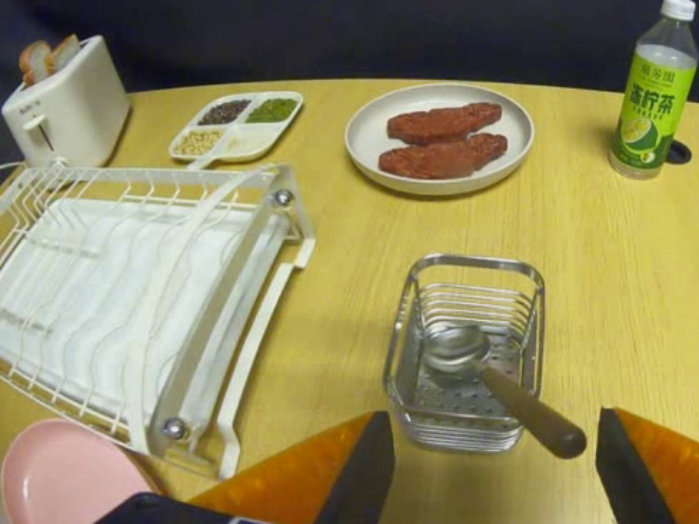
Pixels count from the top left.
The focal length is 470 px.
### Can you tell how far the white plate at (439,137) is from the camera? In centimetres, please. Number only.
46.4

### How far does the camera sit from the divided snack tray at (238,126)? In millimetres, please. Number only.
545

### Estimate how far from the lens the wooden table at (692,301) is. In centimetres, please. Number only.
29.6

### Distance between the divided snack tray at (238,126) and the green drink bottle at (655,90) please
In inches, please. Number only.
18.2

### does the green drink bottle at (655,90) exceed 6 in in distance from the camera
Yes

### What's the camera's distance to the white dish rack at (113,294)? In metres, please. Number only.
0.397

